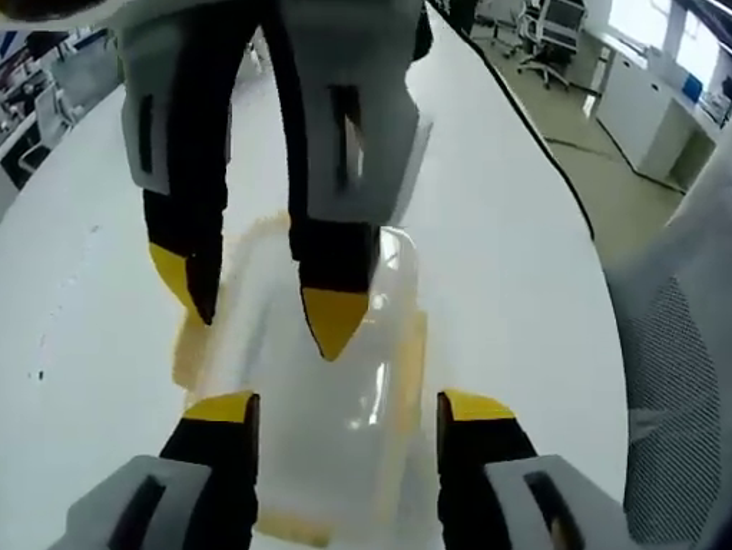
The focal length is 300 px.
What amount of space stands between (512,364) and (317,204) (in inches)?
7.66

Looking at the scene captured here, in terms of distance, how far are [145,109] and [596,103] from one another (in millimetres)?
3168

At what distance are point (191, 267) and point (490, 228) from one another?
0.251 m

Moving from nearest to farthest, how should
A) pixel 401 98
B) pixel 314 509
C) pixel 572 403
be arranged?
pixel 401 98 < pixel 314 509 < pixel 572 403

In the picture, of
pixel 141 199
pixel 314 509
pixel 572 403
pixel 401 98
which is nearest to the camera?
pixel 401 98

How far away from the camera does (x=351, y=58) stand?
0.053 metres

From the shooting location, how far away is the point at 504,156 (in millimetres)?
325

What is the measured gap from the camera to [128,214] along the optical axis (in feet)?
0.957

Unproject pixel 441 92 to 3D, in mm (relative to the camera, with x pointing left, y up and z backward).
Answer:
(-124, 292, -415)

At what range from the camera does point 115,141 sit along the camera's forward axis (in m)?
0.406

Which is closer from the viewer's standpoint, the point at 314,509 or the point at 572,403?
the point at 314,509

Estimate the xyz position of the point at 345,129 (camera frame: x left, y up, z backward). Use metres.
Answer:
(0.005, 0.034, -0.065)

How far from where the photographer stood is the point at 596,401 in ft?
0.579

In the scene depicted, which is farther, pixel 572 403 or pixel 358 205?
pixel 572 403

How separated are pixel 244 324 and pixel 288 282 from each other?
0.163 ft

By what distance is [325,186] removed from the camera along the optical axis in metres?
0.073

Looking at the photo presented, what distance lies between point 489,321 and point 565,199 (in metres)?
0.192

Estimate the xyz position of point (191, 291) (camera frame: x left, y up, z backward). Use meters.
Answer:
(0.070, -0.008, -0.107)

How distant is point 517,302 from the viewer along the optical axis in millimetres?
227

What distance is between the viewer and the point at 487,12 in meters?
2.422

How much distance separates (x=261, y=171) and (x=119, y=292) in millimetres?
209

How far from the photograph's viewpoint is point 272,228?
0.272m

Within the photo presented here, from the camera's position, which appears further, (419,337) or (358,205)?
(419,337)
